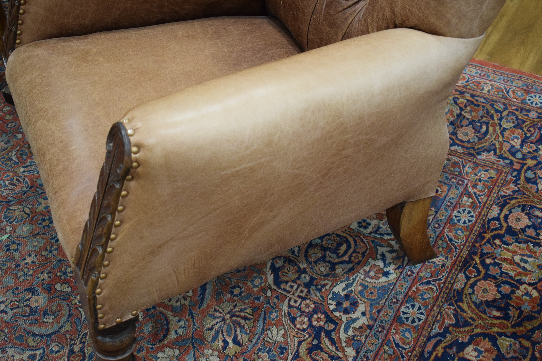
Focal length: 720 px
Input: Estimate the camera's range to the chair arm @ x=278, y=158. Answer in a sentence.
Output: That's 1.08 m.
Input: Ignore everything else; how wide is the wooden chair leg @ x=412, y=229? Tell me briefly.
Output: Probably around 0.07 m.
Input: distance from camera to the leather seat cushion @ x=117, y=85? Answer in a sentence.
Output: The leather seat cushion @ x=117, y=85 sits about 1.29 m away.
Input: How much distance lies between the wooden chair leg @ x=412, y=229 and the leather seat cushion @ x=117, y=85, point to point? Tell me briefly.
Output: Estimated: 0.65 m.
